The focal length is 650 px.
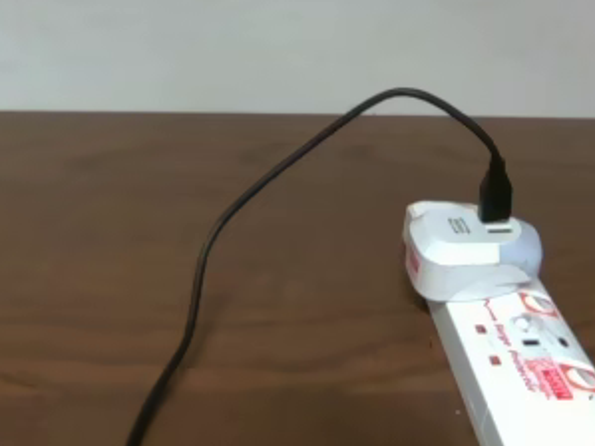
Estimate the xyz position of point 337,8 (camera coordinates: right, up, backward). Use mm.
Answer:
(36, 190, -570)

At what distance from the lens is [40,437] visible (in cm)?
29.5

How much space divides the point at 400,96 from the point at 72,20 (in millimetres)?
308

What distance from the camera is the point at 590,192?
0.508m

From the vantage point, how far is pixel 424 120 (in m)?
0.614

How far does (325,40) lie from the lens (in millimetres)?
586

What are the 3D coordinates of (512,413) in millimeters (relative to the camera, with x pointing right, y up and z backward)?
(94, -83, -282)

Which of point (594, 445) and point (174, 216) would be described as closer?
point (594, 445)

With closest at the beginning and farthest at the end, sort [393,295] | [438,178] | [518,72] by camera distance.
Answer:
[393,295]
[438,178]
[518,72]

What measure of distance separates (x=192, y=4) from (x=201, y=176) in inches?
6.48

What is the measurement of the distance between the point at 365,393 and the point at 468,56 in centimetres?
38.6

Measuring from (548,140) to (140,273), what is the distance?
393 mm

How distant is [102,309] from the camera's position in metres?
0.370

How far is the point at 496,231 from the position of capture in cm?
34.4

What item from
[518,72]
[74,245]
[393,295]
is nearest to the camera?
[393,295]

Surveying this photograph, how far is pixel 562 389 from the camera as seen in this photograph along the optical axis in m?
0.294

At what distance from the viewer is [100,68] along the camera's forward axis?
1.929 ft

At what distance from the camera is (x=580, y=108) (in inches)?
24.88

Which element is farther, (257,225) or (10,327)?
(257,225)

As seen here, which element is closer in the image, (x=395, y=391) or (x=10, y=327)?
(x=395, y=391)

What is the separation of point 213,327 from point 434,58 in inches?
14.23

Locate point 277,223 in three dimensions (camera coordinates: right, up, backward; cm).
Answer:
(-1.4, 0.0, -45.2)

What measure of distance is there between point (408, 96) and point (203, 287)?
1.057 ft
